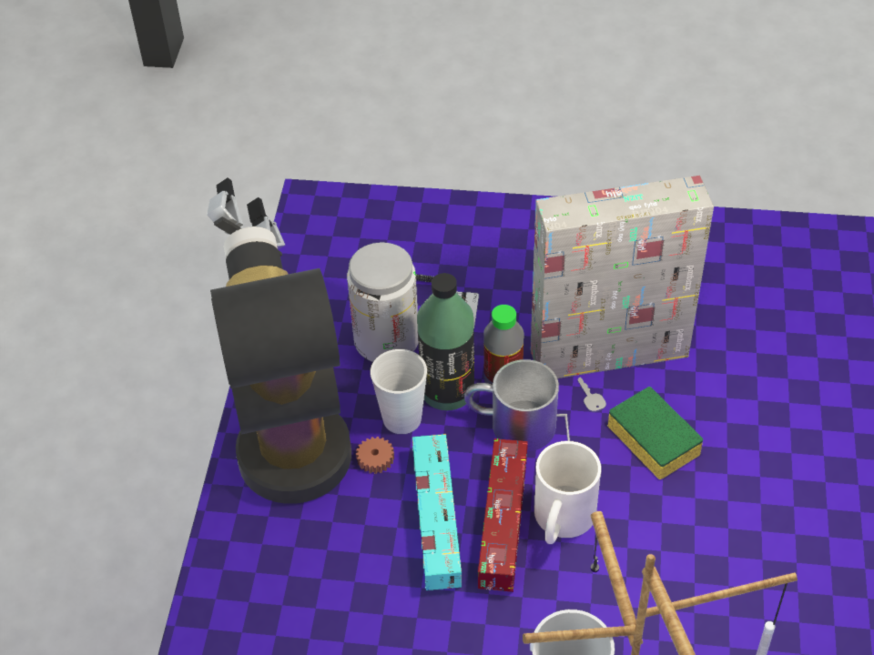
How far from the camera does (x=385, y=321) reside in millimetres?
1837

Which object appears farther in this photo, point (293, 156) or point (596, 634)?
point (293, 156)

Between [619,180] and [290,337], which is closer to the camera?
[290,337]

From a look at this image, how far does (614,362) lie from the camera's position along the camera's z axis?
6.170 ft

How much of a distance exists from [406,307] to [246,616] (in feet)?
1.422

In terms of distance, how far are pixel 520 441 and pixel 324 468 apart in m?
0.241

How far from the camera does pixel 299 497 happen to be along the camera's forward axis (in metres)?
1.757

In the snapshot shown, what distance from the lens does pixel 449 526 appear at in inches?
67.06

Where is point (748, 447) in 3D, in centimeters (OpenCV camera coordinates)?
(38.8, 14.9, 180.7)

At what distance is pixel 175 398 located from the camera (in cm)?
287.3

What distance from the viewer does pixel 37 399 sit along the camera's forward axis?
2.879 meters

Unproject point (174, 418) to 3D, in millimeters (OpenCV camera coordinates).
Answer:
(-514, 179, 2839)

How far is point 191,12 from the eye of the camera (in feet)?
12.040

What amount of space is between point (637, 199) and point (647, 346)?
245 mm

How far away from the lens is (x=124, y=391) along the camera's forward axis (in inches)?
113.65

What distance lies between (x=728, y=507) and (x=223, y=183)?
0.745 m

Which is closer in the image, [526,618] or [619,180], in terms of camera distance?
[526,618]

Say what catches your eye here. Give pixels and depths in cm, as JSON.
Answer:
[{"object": "bottle", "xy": [502, 341], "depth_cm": 180.3}, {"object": "sponge", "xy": [655, 432], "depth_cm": 178.4}]
